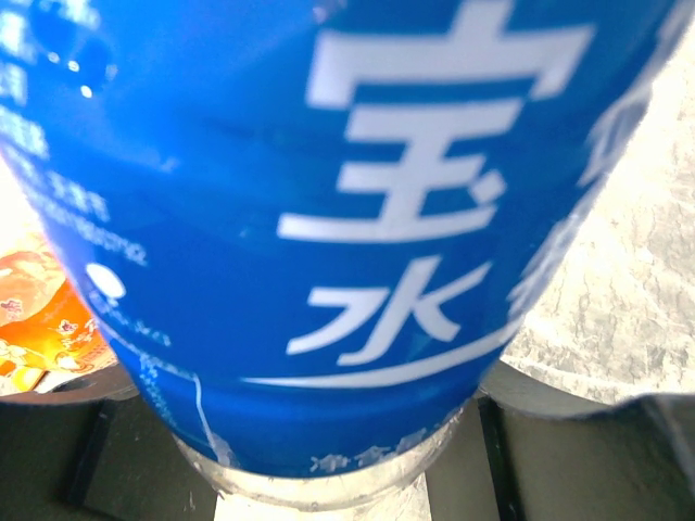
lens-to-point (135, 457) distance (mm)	70
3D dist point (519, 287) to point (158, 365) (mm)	47
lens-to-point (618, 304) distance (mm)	260
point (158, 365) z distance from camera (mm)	55
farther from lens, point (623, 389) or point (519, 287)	point (623, 389)
